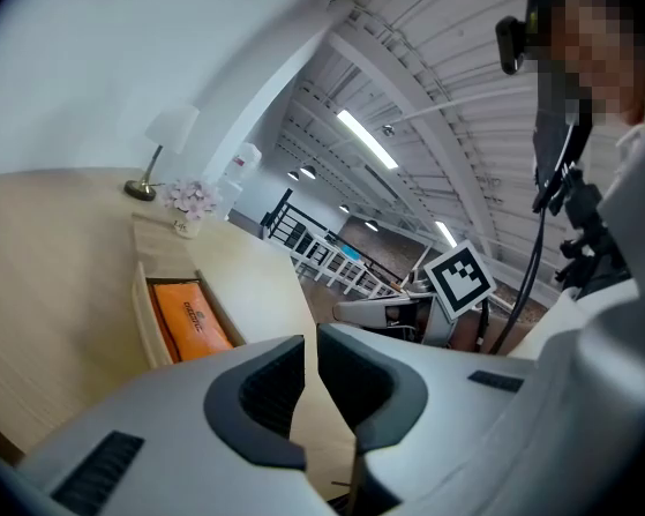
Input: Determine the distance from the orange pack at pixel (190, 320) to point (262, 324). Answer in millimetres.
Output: Point (262, 324) lies at a distance from the orange pack at pixel (190, 320) of about 223 mm.
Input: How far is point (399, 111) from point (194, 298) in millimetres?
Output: Straight-line distance, point (399, 111) to point (194, 298): 2917 mm.
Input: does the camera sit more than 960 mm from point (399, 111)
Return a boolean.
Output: true
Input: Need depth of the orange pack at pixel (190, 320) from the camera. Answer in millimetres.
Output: The distance between the camera and the orange pack at pixel (190, 320) comes out to 191 mm.
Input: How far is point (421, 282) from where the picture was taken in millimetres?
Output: The camera sees point (421, 282) at a depth of 192 mm.
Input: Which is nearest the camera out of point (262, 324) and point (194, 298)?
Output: In the depth comparison of point (262, 324) and point (194, 298), the closer one is point (194, 298).
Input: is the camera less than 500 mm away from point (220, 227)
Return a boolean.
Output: false
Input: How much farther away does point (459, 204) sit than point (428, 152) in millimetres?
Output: From the camera, point (459, 204) is more distant than point (428, 152) by 553 mm.
